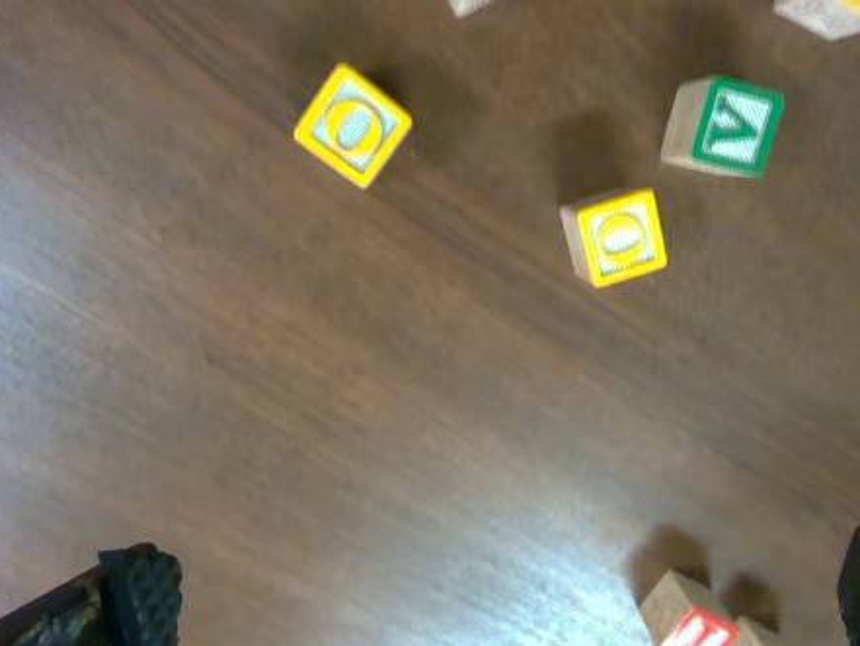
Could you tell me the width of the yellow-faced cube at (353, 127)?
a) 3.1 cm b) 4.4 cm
a
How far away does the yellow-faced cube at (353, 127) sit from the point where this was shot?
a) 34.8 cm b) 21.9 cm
b
